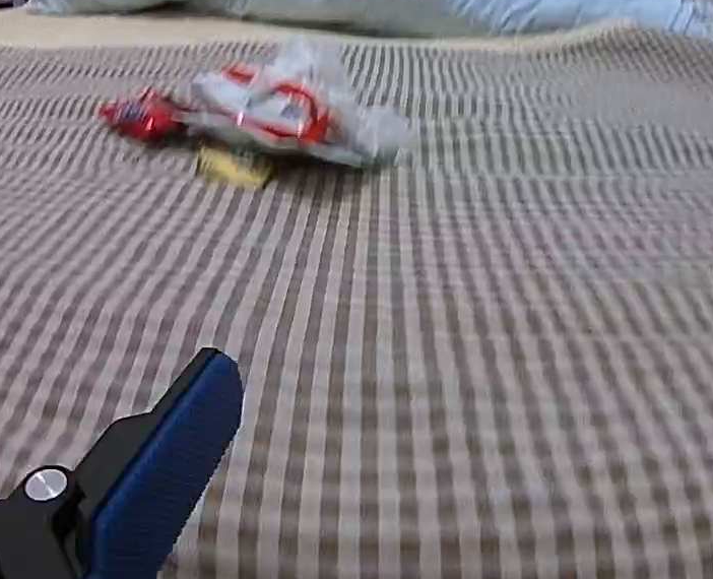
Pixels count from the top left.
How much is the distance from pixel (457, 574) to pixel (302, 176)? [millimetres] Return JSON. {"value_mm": 314}
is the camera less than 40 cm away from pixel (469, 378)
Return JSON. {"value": true}
